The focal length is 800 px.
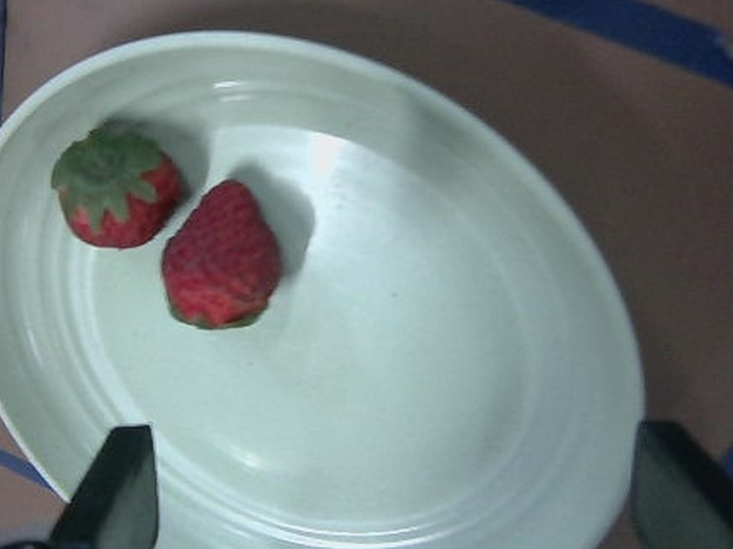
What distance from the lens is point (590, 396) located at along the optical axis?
0.203m

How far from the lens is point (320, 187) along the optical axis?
0.673 feet

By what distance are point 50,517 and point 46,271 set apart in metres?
0.141

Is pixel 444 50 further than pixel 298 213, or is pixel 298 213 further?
pixel 298 213

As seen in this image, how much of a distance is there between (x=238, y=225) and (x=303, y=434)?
83 millimetres

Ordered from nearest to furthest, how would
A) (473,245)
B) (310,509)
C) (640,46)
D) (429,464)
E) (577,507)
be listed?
(640,46) → (473,245) → (577,507) → (429,464) → (310,509)

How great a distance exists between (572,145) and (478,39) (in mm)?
33

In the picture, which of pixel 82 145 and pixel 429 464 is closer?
pixel 82 145

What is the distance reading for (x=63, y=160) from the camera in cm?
19.9

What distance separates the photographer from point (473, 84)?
186 mm

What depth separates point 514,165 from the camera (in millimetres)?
167

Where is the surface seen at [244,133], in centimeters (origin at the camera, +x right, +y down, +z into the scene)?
(-3.1, -3.6, 20.0)

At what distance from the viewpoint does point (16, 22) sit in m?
0.214

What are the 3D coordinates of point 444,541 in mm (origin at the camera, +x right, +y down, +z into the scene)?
(24, 82, 250)

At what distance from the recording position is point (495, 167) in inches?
6.85

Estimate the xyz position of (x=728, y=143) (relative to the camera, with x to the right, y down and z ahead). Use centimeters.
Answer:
(8.0, -2.9, 17.8)

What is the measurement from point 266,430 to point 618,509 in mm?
109

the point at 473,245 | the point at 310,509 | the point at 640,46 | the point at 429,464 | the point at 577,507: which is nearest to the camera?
the point at 640,46

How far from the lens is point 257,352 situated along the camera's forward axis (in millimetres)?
242

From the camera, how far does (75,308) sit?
0.248m

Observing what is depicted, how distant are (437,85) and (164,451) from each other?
6.31 inches

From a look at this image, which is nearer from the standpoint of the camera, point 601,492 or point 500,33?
point 500,33

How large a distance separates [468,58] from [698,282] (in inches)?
3.09
